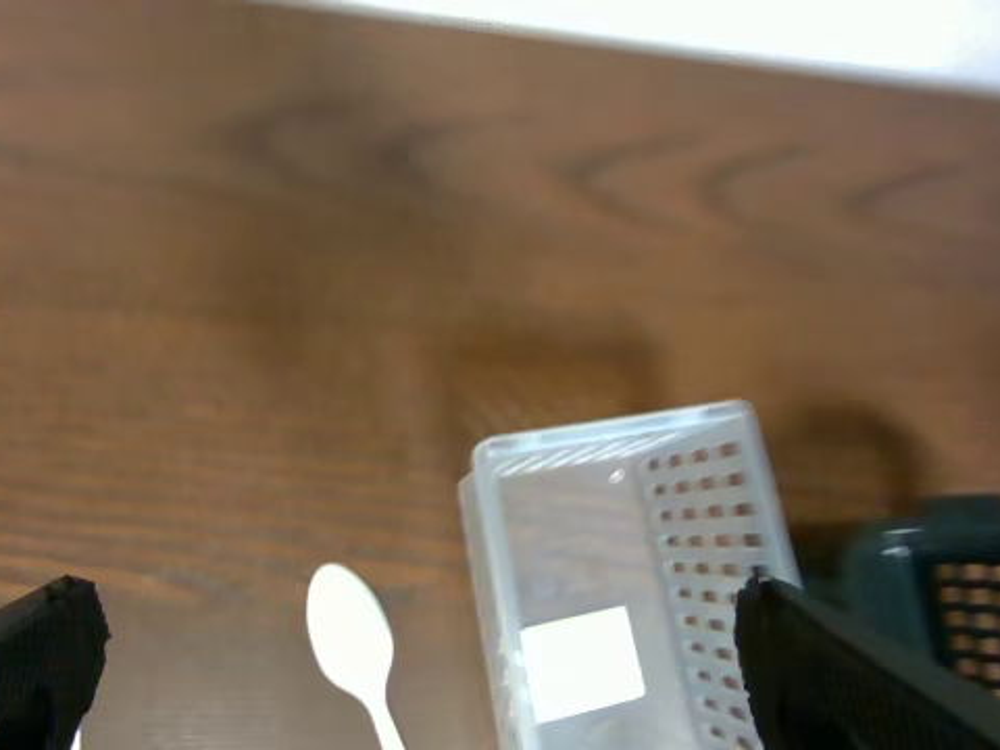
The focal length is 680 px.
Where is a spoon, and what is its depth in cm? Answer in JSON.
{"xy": [351, 634], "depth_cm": 33.4}
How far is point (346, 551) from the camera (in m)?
0.343
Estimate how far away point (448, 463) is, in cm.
36.3
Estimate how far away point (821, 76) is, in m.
0.465
